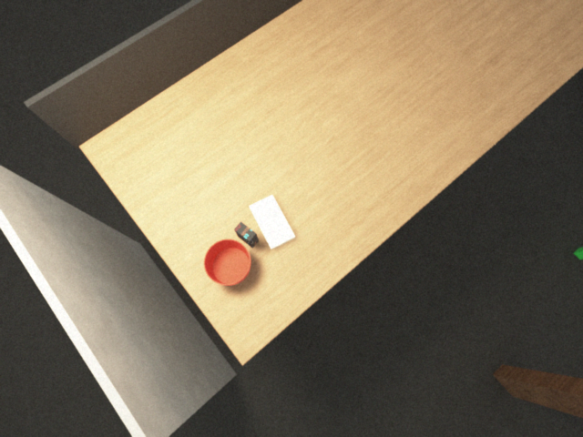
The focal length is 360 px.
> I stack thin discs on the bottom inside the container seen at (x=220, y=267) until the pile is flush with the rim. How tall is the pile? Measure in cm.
7cm
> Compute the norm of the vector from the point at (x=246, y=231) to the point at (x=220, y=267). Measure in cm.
15cm
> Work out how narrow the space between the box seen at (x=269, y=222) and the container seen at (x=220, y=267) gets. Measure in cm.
7cm
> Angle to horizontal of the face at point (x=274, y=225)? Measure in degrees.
0°
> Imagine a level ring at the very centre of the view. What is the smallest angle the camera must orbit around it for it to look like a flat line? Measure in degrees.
73°
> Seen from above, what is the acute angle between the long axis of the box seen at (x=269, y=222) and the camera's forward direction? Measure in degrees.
29°
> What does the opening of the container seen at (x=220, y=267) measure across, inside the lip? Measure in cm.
12cm
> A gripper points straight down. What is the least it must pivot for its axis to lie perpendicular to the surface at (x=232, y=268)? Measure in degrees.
0°
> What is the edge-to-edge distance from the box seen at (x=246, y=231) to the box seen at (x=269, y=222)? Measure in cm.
2cm
